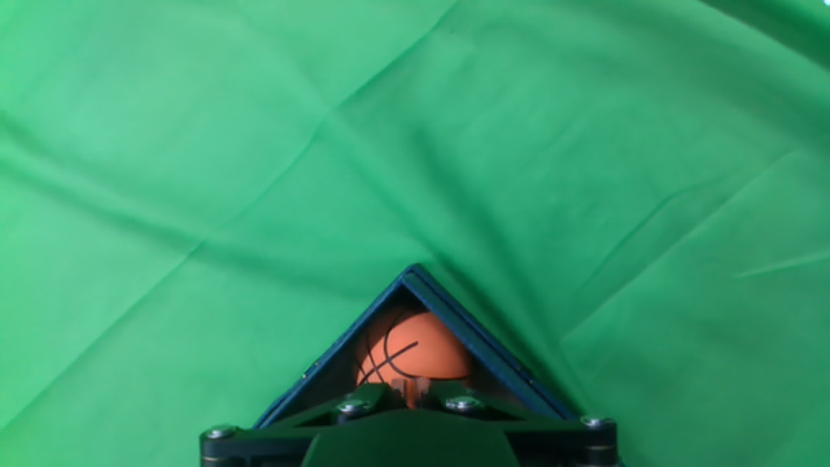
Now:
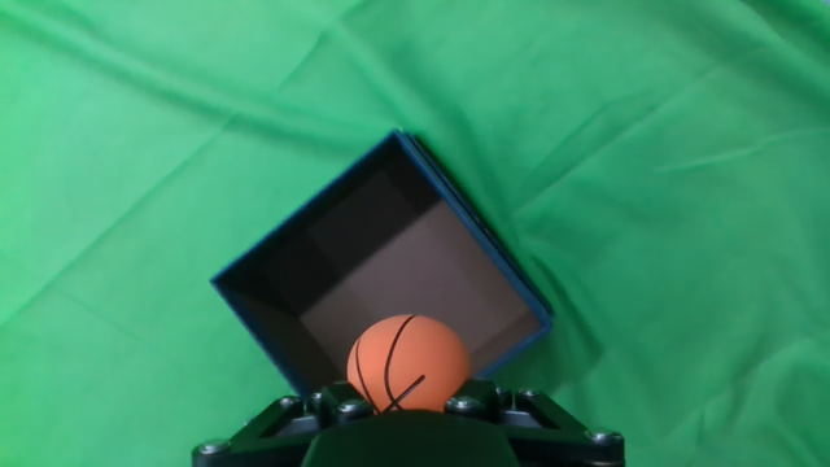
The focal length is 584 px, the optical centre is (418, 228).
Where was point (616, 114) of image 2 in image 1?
[679, 209]
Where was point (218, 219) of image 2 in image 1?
[189, 365]
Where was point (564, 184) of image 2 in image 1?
[624, 297]
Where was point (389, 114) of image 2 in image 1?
[400, 225]
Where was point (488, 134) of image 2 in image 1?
[524, 240]
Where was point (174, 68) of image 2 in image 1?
[128, 180]
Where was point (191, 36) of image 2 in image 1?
[149, 141]
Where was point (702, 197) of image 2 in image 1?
[793, 305]
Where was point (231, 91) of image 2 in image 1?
[201, 204]
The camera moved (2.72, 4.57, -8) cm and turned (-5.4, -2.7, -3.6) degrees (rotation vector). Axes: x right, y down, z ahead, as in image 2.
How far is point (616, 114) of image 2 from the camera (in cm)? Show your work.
Match in image 1: (679, 209)
Lens distortion: small
Corrected for the turn = (679, 209) rotated by (5.4, 2.7, 3.6) degrees = (717, 170)
Shift in x = 717 - 616 = 101 px
Pixels from centre = 717 - 418 = 299 px
Depth = (focal length * move right - pixels from centre * move ahead) / shift = (584 * 2.72 - 299 * (-8)) / 101 = (1588.48 - (-2392)) / 101 = 3980.48 / 101 = 39.4 cm
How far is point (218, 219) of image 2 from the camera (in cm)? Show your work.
Match in image 1: (189, 365)
Lens distortion: small
Corrected for the turn = (189, 365) rotated by (5.4, 2.7, 3.6) degrees = (217, 293)
Shift in y = 293 - 219 = 74 px
Pixels from centre = 293 - 228 = 65 px
Depth = (focal length * move down - pixels from centre * move ahead) / shift = (584 * 4.57 - 65 * (-8)) / 74 = (2668.88 - (-520)) / 74 = 3188.88 / 74 = 43.1 cm
